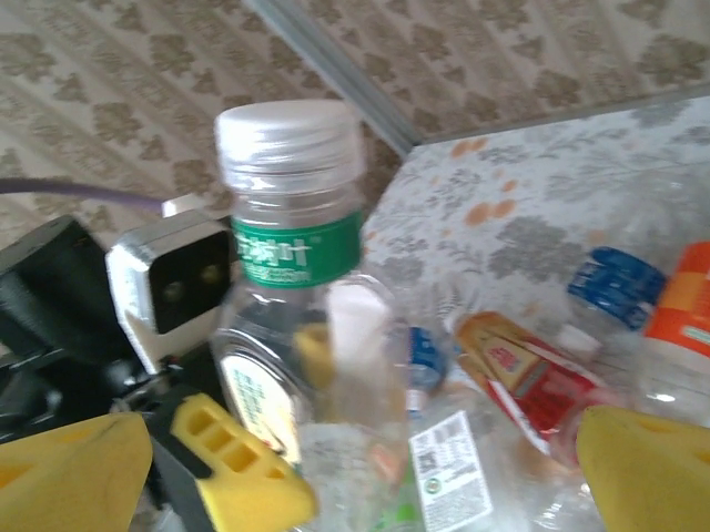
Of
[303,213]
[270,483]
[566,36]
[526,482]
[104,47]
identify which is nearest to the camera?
[303,213]

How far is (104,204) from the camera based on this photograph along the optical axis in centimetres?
66.6

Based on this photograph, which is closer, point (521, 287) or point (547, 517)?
point (547, 517)

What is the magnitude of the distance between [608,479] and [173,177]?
2.445 feet

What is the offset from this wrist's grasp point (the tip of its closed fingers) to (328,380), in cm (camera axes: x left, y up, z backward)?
(1.0, -0.1, -4.4)

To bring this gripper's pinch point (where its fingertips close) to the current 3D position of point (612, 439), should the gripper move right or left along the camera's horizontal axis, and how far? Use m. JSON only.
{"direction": "right", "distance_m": 0.048}

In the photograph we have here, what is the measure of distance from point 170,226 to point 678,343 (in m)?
0.31

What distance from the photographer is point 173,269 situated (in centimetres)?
17.0

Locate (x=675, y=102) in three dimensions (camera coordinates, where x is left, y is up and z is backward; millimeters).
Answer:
(-336, 173, -454)

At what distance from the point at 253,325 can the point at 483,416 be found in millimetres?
342

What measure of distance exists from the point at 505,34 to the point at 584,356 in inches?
16.61

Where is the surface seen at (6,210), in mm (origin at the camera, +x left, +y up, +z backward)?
(500, 79, -608)

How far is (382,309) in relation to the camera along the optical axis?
132 mm

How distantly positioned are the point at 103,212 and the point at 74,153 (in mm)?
94

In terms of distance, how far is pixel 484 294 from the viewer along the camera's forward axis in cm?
50.1

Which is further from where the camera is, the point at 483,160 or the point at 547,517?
the point at 483,160

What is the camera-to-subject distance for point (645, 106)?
0.48 meters

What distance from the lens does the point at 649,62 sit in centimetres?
47.4

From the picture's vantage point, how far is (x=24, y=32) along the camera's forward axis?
0.60 m

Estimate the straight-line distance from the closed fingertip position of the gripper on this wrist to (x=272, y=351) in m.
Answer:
0.05

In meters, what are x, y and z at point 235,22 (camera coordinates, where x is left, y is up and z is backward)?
(0.207, 0.411, -0.726)

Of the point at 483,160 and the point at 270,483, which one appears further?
the point at 483,160

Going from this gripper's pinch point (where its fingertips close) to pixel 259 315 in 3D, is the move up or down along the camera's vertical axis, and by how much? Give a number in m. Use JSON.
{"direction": "up", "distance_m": 0.020}

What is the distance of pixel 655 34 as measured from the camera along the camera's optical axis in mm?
445

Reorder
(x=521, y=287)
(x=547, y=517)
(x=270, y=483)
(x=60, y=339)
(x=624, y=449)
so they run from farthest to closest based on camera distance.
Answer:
(x=521, y=287), (x=547, y=517), (x=60, y=339), (x=270, y=483), (x=624, y=449)

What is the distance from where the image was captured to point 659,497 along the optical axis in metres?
0.07

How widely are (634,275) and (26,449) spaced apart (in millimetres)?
364
